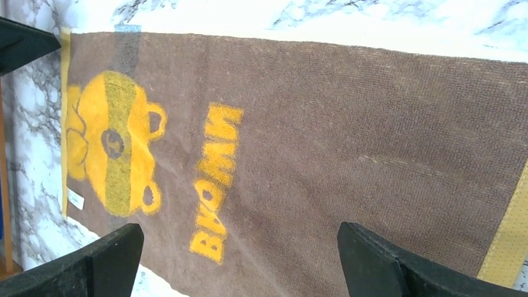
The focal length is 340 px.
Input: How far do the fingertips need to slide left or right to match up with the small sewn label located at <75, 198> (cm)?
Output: Roughly 24 cm left.
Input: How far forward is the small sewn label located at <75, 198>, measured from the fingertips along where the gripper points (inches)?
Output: Approx. 8 in.
